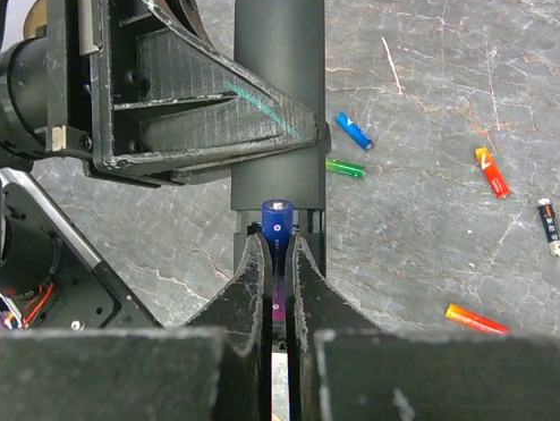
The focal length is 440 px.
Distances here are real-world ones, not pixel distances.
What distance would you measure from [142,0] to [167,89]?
3.6 centimetres

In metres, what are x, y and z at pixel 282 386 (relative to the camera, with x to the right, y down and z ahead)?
(0.002, 0.131, 0.334)

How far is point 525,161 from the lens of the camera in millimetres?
347

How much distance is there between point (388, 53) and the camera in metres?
0.414

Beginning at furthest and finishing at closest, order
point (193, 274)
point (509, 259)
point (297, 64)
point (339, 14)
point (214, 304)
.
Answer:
point (339, 14) > point (193, 274) > point (509, 259) > point (297, 64) > point (214, 304)

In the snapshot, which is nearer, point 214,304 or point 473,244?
point 214,304

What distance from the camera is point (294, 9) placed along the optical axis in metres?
0.173

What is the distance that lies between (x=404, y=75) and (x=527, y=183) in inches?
5.64

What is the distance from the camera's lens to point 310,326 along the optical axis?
81mm

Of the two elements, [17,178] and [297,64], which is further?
[17,178]

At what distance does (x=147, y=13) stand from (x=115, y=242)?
27.9cm

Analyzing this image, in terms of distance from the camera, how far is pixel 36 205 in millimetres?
443

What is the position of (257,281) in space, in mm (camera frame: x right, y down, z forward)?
(-5, 17, 106)

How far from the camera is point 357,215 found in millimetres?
367

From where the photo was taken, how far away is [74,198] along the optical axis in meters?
0.445

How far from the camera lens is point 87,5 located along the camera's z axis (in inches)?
7.14

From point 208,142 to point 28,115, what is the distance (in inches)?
3.61
